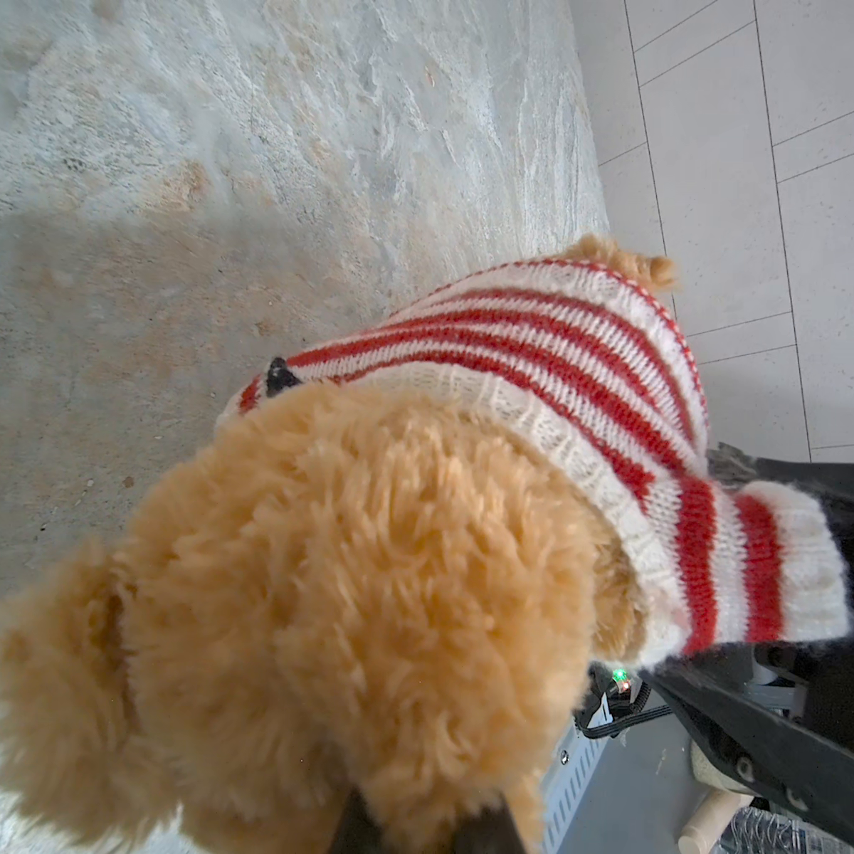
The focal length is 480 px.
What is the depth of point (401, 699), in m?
0.064
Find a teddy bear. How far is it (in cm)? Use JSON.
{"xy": [445, 520], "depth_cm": 7.4}
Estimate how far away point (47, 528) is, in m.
0.158
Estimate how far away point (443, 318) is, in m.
0.139
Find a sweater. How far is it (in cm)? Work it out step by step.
Location: (549, 345)
Opposite edges: (383, 323), (846, 604)
Size in pixels = √((846 - 383)² + (604 - 323)²) = 542 px
Actual size ≈ 14.3 cm
Distance = focal length × actual size / size in pixels = 480 × 14.3 / 542 = 12.7 cm
